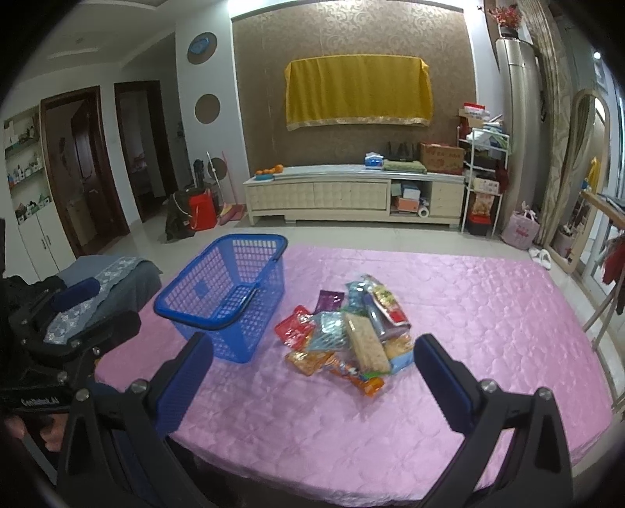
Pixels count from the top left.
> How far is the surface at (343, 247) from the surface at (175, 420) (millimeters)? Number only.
1504
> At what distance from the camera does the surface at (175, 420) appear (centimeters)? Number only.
6.5
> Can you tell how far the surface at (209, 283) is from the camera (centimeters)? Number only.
48.1
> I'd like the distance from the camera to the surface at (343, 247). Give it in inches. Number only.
60.6
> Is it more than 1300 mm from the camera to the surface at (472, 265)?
No
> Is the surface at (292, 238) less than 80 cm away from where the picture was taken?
No
